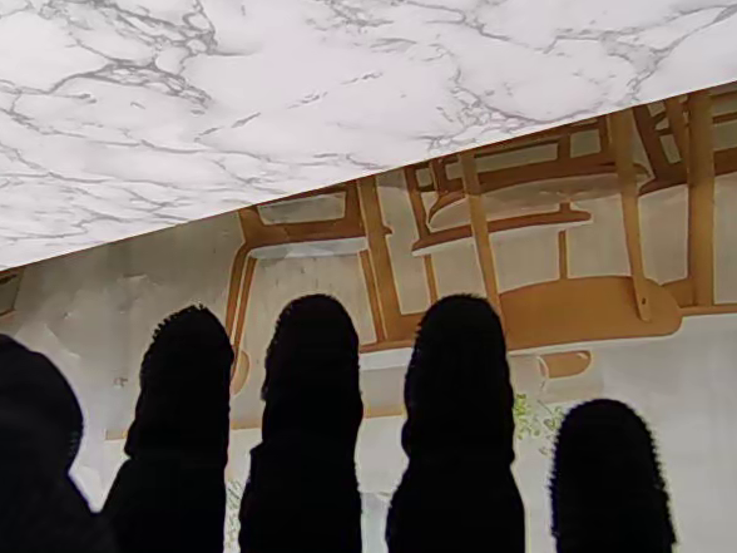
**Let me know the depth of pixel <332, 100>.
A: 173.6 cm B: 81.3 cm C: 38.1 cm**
C

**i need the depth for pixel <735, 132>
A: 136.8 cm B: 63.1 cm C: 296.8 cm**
B

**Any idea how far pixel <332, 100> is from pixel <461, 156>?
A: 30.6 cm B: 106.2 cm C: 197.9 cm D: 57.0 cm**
A

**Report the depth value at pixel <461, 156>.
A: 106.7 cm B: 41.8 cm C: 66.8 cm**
C

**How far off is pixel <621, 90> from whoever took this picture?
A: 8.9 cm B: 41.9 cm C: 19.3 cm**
B

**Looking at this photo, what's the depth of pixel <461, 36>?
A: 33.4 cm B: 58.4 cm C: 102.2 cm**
A

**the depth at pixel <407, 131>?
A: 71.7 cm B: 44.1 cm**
B

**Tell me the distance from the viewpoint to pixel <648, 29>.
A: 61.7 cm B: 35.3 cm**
B

